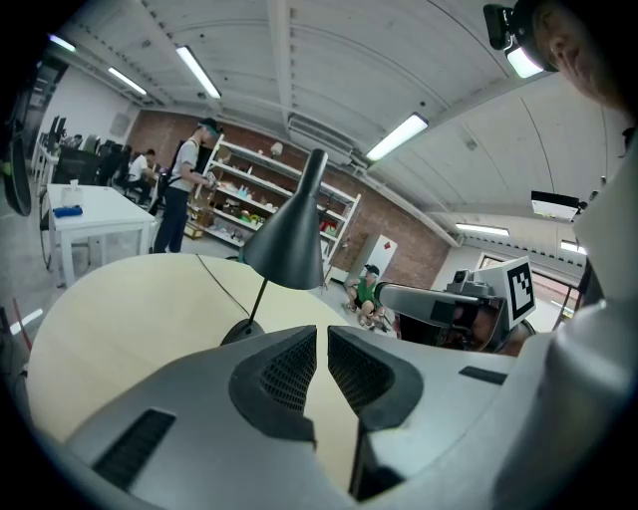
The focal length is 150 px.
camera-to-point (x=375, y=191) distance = 3.4 metres
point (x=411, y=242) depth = 3.8 metres
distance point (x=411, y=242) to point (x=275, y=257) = 4.4 metres
